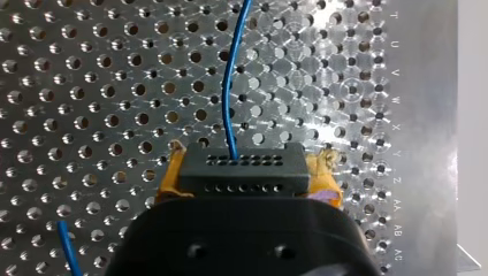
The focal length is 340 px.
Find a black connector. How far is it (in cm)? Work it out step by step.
Location: (242, 166)
Edge pixels: (180, 169), (306, 169)
Size in pixels = 306 - 180 = 126 px
True size ≈ 4.1 cm
Depth = focal length × true size / size in pixels = 340 × 4.1 / 126 = 11.1 cm
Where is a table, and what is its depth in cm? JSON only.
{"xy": [86, 86], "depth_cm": 23.3}
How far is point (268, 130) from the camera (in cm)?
24.8
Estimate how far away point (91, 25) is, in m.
0.228
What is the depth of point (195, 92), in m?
0.240
